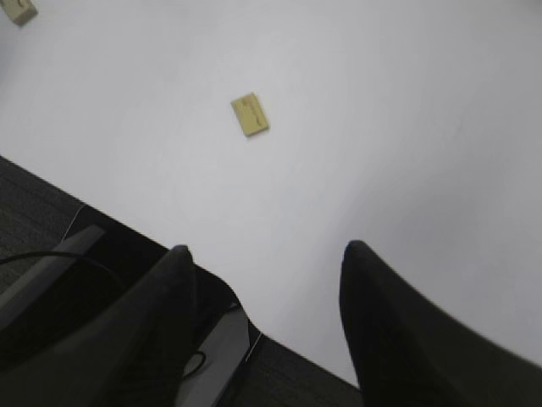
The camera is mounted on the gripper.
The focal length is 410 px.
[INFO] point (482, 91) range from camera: 0.336 meters
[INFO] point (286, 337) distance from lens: 0.354 meters
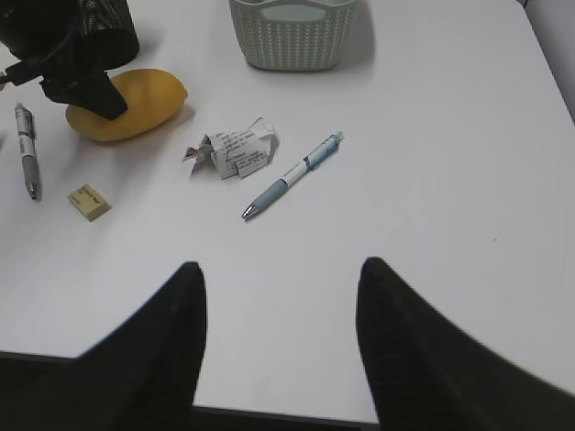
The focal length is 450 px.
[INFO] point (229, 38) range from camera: 0.569 meters
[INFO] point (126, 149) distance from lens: 0.458 meters
